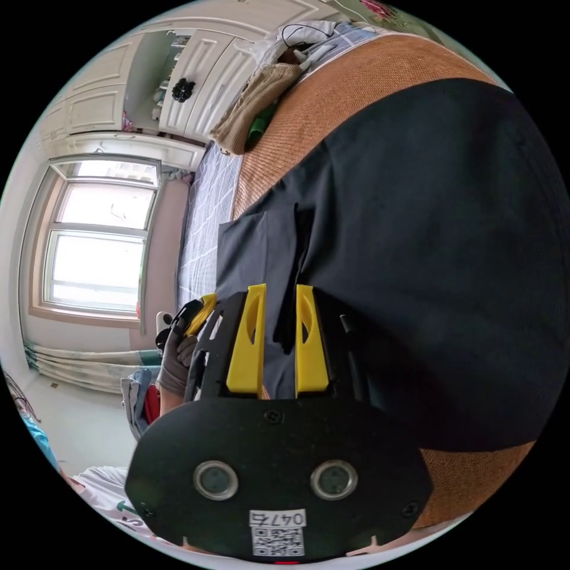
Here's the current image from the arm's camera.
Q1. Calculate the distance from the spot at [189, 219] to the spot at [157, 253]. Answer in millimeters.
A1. 492 mm.

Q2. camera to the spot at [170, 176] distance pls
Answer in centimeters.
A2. 131.7 cm.

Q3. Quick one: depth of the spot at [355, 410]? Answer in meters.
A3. 0.045 m.

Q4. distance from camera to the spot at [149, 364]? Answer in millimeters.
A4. 1208 mm.

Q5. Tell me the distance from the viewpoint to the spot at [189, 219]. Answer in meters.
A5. 1.372 m.

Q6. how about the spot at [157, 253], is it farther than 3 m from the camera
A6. No.

